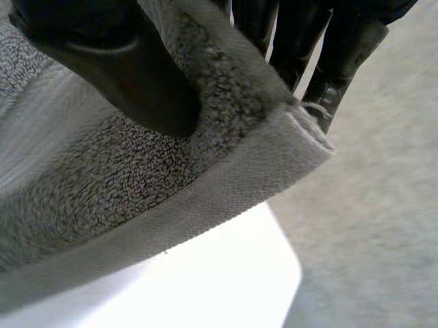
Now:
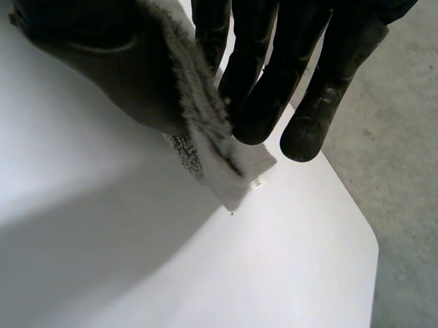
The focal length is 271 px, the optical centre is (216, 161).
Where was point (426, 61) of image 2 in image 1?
[337, 122]
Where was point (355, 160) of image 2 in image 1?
[285, 199]
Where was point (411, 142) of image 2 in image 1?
[328, 188]
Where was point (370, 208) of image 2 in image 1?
[297, 242]
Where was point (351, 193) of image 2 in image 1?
[281, 227]
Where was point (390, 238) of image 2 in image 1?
[312, 269]
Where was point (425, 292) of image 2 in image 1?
[338, 318]
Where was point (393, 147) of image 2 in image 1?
[314, 191]
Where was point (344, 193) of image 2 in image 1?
[274, 228]
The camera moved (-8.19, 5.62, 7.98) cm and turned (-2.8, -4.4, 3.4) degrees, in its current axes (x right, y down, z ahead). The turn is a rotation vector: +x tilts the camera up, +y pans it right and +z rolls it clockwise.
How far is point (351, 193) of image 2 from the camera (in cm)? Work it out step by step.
Same point in image 1: (281, 227)
Lens distortion: small
Without the rotation = (281, 227) rotated by (2.8, 4.4, -3.4) degrees = (306, 210)
Disparity in x = 306 − 351 = -45 px
Pixels from centre = 306 − 216 = 90 px
Depth = (focal length × move right − pixels from centre × move ahead) ÷ disparity = (271 × (-8.19) − 90 × 7.98) ÷ (-45) = (-2219.49 − 718.2) ÷ (-45) = -2937.69 ÷ (-45) = 65.3 cm
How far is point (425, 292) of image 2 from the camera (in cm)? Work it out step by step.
Same point in image 1: (338, 318)
Lens distortion: small
Without the rotation = (338, 318) rotated by (2.8, 4.4, -3.4) degrees = (369, 298)
Disparity in x = 369 − 425 = -56 px
Pixels from centre = 369 − 216 = 153 px
Depth = (focal length × move right − pixels from centre × move ahead) ÷ disparity = (271 × (-8.19) − 153 × 7.98) ÷ (-56) = (-2219.49 − 1220.94) ÷ (-56) = -3440.43 ÷ (-56) = 61.4 cm
